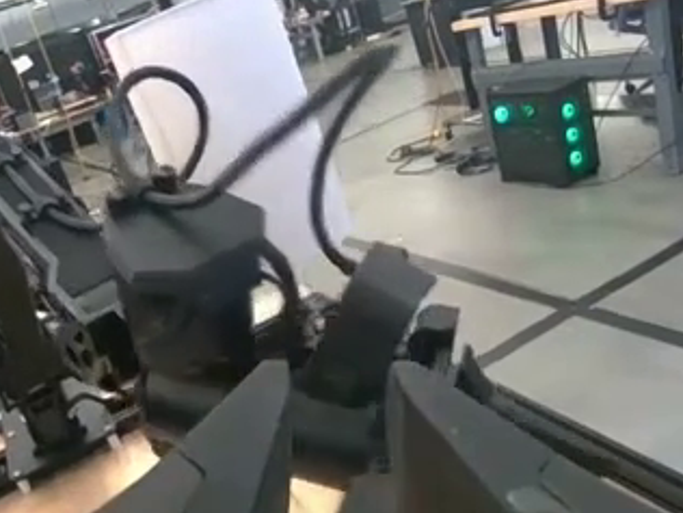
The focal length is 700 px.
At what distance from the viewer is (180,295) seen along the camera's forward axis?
0.835ft

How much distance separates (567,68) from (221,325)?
3364 mm

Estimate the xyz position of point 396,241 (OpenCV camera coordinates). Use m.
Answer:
(0.250, -0.068, 3.390)

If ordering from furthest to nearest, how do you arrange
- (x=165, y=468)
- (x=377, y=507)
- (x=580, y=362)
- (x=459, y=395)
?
(x=580, y=362)
(x=377, y=507)
(x=459, y=395)
(x=165, y=468)

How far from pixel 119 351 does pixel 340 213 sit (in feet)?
1.142

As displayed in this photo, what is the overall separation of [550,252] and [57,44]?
3305mm

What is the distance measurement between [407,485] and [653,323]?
7.622ft

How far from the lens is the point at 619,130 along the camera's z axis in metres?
3.980

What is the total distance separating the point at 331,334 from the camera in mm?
283

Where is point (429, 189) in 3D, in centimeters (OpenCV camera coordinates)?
(46.9, -36.4, 398.8)

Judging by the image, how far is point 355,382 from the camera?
0.287m

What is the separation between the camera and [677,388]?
1927 mm

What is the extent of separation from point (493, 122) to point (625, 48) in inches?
25.20

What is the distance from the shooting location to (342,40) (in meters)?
5.227

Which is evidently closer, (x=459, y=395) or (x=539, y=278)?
(x=459, y=395)

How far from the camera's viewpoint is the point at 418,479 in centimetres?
9.2

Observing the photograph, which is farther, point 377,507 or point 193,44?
point 193,44

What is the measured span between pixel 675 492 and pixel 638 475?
0.028 metres

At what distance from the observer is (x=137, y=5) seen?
15.153ft

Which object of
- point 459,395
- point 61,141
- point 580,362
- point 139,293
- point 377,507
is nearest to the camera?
point 459,395

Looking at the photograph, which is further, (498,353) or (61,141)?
(61,141)

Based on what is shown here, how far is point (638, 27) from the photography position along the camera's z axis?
10.998 ft

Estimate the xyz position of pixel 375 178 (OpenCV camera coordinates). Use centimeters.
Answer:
(19.4, -47.5, 444.1)
